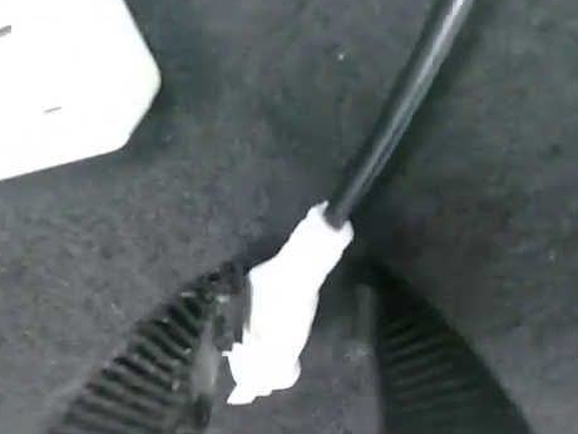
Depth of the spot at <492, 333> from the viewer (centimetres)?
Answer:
12.6 cm
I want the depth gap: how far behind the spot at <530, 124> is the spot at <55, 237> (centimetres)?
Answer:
2.7 cm
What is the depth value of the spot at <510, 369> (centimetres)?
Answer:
13.4 cm
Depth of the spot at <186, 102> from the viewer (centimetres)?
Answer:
9.7 cm
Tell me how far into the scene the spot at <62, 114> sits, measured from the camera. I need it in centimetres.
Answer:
8.6 cm
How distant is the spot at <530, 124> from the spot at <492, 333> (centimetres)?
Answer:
5.2 cm
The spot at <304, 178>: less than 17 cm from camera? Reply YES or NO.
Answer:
YES
